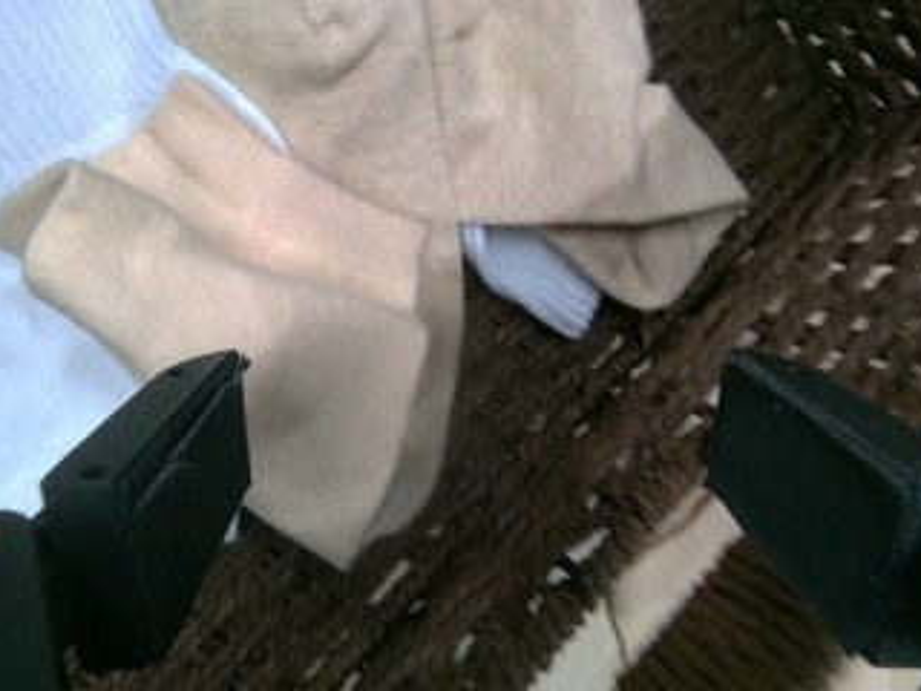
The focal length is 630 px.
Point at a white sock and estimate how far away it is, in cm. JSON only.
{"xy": [525, 266], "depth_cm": 18.1}
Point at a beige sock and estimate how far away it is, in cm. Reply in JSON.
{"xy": [122, 266], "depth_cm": 11.5}
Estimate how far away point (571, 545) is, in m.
0.14
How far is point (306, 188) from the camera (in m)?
0.15
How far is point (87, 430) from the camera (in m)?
0.15
